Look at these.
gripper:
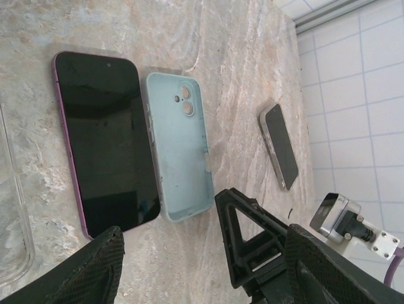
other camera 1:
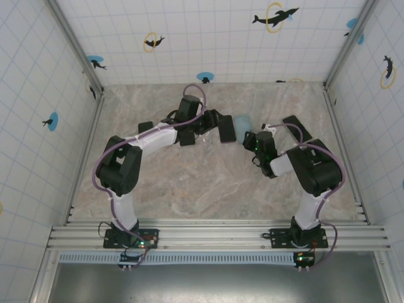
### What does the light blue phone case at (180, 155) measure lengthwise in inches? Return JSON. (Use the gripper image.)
{"answer_in": 6.0}

